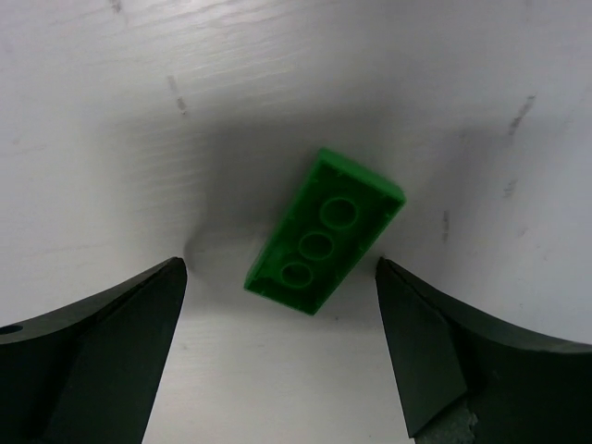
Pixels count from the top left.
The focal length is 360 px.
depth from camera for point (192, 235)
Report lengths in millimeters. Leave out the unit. 145
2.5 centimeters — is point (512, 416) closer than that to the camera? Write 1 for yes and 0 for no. 0
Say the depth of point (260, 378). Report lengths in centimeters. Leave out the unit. 20.0
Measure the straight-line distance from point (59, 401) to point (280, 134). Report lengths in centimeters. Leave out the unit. 9.1
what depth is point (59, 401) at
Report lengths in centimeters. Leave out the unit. 7.2
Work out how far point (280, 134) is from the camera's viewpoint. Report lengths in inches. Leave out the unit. 4.7
